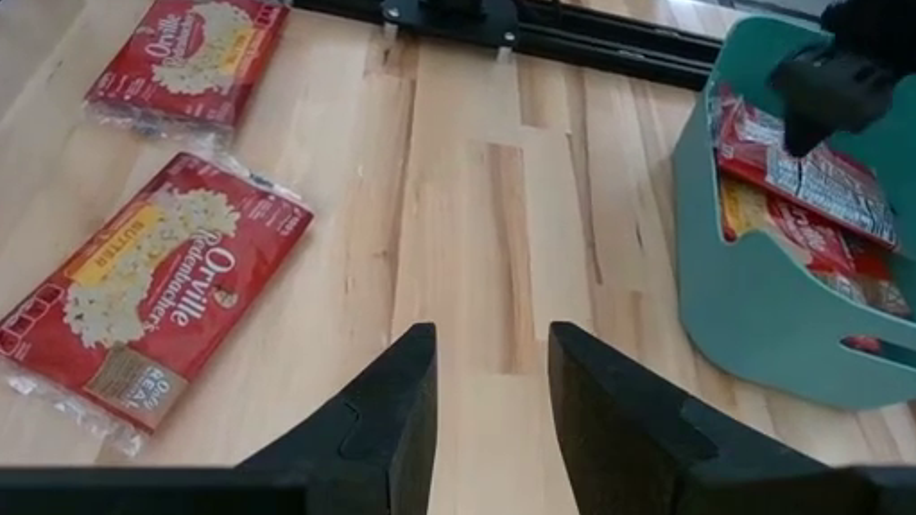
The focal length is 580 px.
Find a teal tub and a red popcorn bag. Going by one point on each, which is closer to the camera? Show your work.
Teal tub: at (768, 322), depth ≈ 34.0 cm
Red popcorn bag: at (103, 345), depth ≈ 29.9 cm
Depths: 29.9 < 34.0
Closer: red popcorn bag
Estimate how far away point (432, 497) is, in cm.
30.5
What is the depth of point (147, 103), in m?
0.403
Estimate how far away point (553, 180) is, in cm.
46.4
